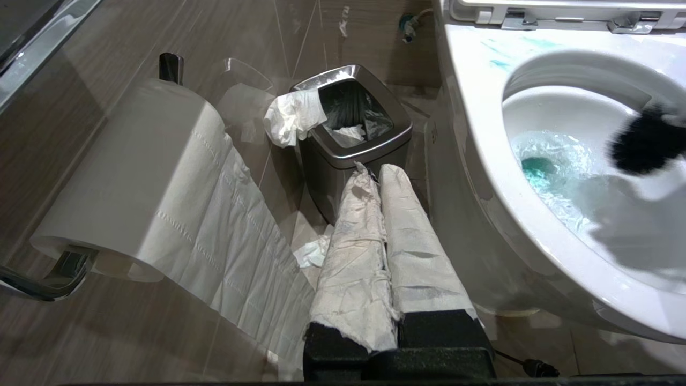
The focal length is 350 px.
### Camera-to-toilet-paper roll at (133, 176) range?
The toilet-paper roll at (133, 176) sits 0.175 m from the camera.

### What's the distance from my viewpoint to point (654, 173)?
Along the camera's viewing axis, point (654, 173) is 0.506 m out.

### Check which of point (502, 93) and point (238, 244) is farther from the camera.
Comparing how far point (502, 93) and point (238, 244) are from the camera, the farther is point (502, 93).

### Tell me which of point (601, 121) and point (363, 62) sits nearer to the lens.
Of point (601, 121) and point (363, 62), the shallower in depth is point (601, 121).

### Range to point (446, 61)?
In camera coordinates, point (446, 61) has a depth of 0.553 m.

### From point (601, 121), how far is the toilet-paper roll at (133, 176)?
A straight line from point (601, 121) to the toilet-paper roll at (133, 176) would be 0.688 m long.

